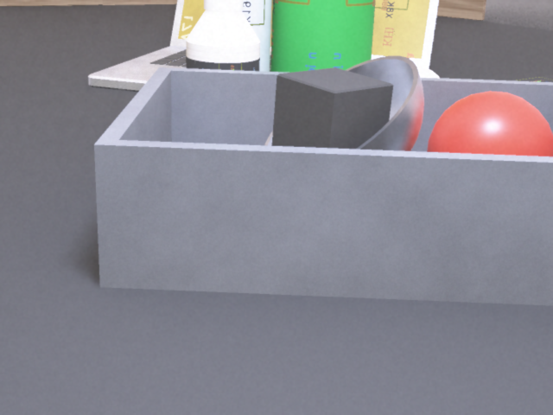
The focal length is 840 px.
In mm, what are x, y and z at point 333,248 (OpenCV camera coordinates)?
(28, 20, 417)

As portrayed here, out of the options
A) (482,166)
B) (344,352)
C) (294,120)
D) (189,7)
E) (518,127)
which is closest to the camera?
(344,352)

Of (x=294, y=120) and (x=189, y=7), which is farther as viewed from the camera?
(x=189, y=7)

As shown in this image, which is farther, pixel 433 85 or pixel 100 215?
pixel 433 85

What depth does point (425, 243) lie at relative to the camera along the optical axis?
1.362 ft

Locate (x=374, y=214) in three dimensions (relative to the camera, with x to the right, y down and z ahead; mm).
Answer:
(48, 4, 411)

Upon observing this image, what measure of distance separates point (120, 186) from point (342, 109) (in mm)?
121

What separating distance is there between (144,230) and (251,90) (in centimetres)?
19.7

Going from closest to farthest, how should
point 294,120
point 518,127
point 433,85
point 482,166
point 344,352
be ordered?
point 344,352, point 482,166, point 294,120, point 518,127, point 433,85

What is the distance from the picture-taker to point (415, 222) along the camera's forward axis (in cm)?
41.1

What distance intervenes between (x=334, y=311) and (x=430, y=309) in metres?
0.05

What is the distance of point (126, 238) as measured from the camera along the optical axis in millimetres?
418

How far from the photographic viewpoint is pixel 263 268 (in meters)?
0.42

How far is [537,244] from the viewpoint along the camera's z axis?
41.4 cm

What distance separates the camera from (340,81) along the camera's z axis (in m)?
0.45

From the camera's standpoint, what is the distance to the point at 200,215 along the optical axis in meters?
0.41

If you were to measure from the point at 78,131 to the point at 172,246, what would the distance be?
1.050 ft

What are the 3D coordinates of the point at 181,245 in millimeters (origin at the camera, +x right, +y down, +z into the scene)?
(-47, 19, 419)

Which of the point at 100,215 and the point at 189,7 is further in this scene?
the point at 189,7

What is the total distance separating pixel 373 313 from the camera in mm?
410

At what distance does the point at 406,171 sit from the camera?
0.40 meters

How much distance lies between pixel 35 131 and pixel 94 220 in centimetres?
21.8

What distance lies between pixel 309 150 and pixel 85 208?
0.19 m
